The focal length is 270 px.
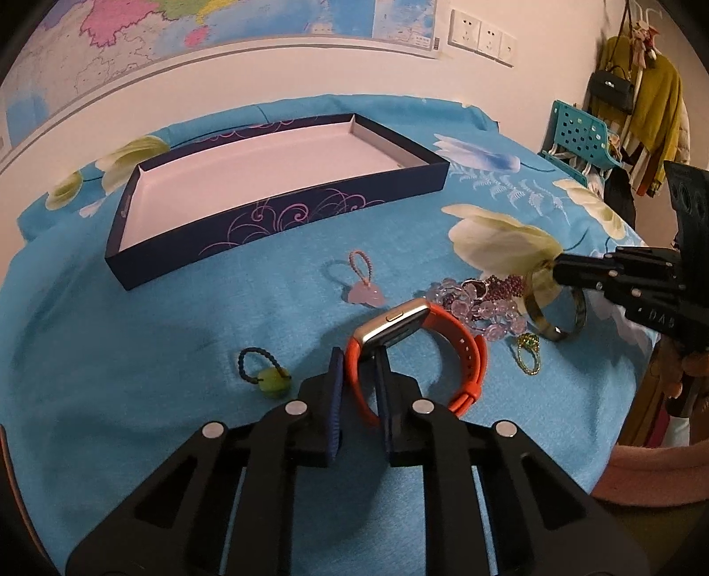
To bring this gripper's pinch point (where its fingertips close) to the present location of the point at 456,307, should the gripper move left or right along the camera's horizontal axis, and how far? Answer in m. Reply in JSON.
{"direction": "right", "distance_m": 0.058}

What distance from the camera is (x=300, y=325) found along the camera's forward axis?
14.2 centimetres

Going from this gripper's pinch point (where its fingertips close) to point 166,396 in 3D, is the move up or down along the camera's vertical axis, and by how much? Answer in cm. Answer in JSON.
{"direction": "down", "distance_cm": 2.1}

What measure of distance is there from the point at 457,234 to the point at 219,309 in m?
0.182

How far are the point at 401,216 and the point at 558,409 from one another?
182mm

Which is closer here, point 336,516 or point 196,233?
point 336,516

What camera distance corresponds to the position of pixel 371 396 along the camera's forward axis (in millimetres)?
119

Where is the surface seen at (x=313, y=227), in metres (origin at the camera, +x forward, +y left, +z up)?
(0.197, 0.032, 0.043)

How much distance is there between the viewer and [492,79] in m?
0.464

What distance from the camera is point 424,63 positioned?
1.260 ft

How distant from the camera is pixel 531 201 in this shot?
10.48 inches

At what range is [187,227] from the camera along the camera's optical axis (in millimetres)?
145

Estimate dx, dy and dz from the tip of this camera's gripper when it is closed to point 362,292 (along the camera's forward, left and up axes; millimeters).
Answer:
(30, -4, 31)

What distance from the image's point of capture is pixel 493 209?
0.792 feet

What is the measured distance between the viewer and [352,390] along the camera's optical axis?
0.109 meters

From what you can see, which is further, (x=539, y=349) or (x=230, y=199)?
(x=230, y=199)

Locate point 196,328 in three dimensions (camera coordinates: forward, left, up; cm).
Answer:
(13.4, 9.0, -2.4)

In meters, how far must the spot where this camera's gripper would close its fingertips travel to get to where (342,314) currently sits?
0.028

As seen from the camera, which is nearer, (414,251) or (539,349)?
(539,349)

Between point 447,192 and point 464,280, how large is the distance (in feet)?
0.400

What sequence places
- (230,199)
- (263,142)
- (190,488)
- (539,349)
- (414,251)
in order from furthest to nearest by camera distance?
(263,142), (230,199), (414,251), (539,349), (190,488)

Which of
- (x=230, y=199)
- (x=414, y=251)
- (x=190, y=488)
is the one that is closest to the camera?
(x=190, y=488)

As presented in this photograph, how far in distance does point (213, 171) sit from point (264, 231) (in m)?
0.142

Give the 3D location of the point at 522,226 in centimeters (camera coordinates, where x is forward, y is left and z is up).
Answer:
(22.5, -16.1, 5.7)

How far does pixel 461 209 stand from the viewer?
0.233m

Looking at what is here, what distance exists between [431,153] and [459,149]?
138 millimetres

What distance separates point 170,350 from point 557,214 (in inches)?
15.26
